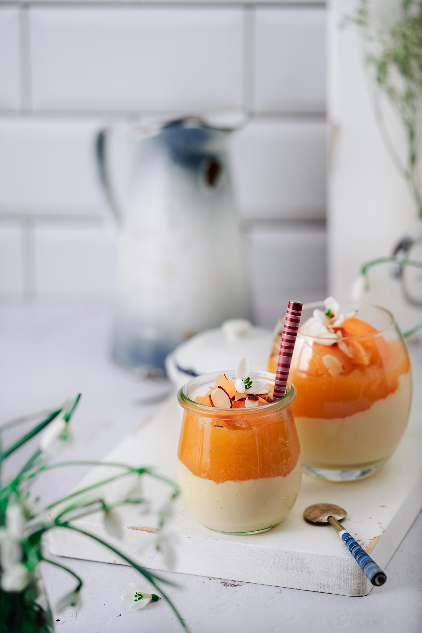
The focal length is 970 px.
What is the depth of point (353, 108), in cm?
84.7
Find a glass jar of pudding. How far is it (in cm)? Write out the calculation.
Position in the image: (348, 390)
Edges: (347, 480), (348, 304)
Span in pixels = √((348 - 347)² + (480 - 304)²) = 176 px
Physical span ≈ 10.3 cm
Distance from the camera = focal length × physical span / span in pixels = 970 × 10.3 / 176 = 56.8 cm
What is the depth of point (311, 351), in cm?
56.9
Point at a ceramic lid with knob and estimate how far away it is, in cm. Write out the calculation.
Position in the image: (220, 350)
Edges: (166, 366), (272, 335)
Span in pixels = √((272 - 166)² + (366 - 335)²) = 110 px
Physical span ≈ 8.0 cm
Distance from the camera = focal length × physical span / span in pixels = 970 × 8.0 / 110 = 70.5 cm
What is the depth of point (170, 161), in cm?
78.3
